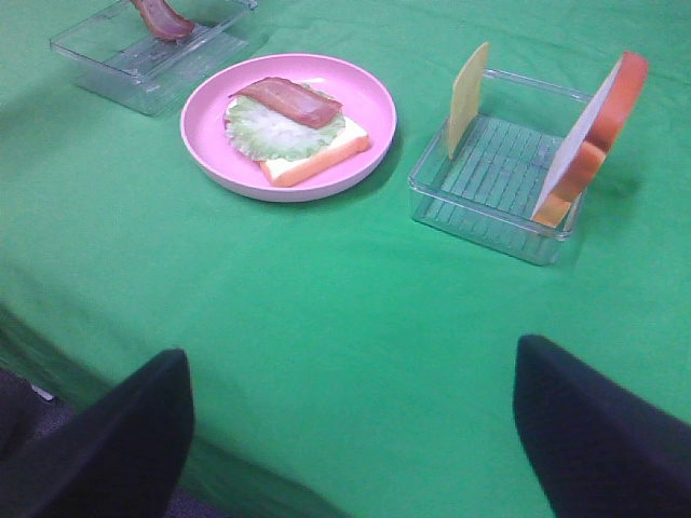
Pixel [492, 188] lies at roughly 496 mm from the camera.
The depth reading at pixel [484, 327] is 401 mm.
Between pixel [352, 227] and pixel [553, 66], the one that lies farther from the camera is pixel [553, 66].
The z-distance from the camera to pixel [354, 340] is 393 mm.
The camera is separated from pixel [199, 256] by 443 mm.
